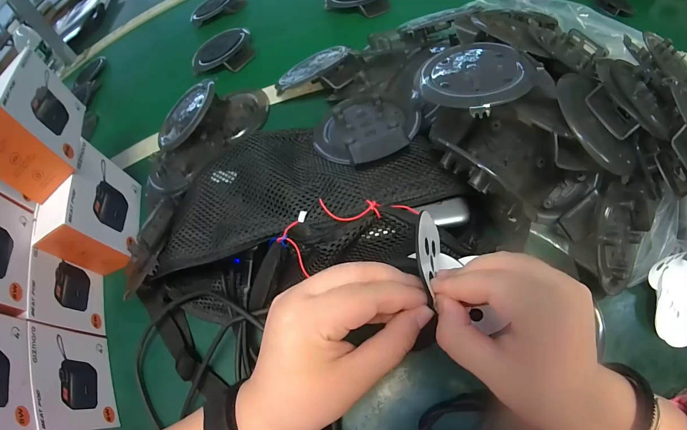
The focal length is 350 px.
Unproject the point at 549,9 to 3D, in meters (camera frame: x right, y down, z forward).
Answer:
(0.226, -0.254, 0.306)

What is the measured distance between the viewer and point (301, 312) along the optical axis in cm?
15.2

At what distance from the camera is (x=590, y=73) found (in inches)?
8.89

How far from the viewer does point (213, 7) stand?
1.622ft

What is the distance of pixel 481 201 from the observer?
0.777 feet

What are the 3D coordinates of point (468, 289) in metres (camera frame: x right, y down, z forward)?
(0.060, 0.035, 0.159)

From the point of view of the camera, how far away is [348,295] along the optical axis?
158mm

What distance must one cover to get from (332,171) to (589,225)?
20.1 cm

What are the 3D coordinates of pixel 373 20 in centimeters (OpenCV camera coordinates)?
(3.6, -30.3, 48.1)

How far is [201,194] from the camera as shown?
0.274 m

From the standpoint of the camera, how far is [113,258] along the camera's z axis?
300mm

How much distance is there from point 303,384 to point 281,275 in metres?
0.106

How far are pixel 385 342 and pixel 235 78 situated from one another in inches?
15.21

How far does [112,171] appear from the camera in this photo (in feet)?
1.019

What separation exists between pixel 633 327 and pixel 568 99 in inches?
7.97

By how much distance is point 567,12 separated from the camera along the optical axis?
28.8 cm
